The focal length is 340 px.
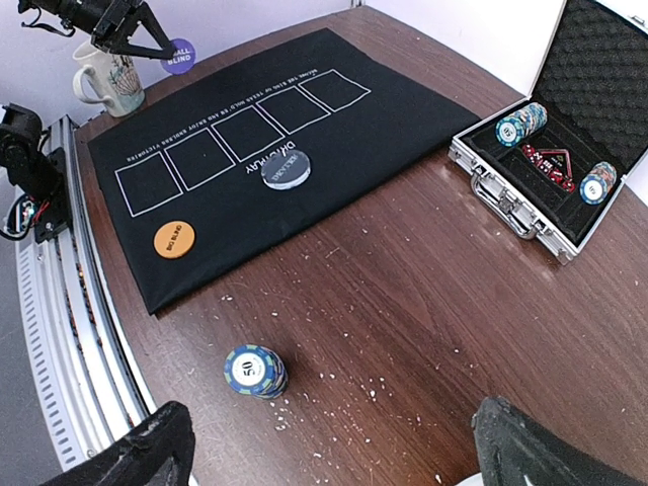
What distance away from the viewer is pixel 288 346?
31.3 cm

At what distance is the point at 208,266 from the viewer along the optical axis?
0.346 m

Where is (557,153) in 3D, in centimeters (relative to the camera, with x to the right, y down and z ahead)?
(33.5, -12.7, 41.5)

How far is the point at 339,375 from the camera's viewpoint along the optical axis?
0.299 meters

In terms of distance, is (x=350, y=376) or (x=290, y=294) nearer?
(x=350, y=376)

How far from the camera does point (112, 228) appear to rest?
1.267 ft

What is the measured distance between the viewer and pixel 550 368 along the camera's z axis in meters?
0.289

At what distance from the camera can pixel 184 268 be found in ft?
1.128

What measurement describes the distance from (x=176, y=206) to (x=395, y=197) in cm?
26.2

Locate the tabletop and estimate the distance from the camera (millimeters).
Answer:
(405, 304), 331 millimeters

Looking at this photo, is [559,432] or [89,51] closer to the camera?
[559,432]

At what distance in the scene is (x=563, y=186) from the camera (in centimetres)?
37.5

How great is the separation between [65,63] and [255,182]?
0.484 meters

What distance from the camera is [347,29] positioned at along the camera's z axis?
615 millimetres

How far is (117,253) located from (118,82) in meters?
0.296

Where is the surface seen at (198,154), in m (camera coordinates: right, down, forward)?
(-0.175, -0.116, 0.433)

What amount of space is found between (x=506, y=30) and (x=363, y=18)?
31.8 cm
